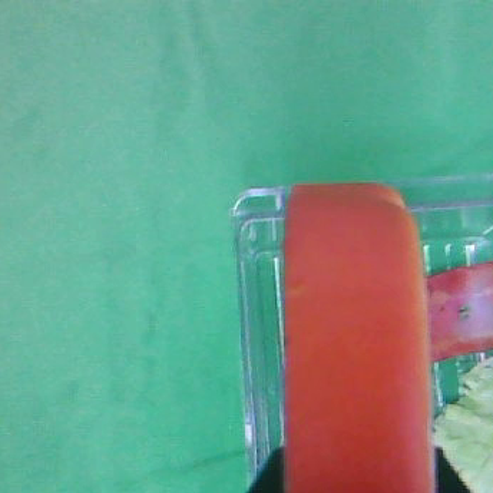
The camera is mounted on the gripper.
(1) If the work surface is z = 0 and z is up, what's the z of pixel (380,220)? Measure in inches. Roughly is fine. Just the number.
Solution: 10
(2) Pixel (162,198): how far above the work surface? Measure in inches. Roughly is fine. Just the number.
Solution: 0
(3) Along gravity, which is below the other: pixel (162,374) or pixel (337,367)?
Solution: pixel (162,374)
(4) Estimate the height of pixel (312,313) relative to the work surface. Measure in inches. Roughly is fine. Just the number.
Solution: 10
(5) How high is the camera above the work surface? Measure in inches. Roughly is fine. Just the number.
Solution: 14
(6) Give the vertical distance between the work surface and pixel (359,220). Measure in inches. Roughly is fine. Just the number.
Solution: 10
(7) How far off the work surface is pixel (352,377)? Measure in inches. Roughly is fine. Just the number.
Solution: 10
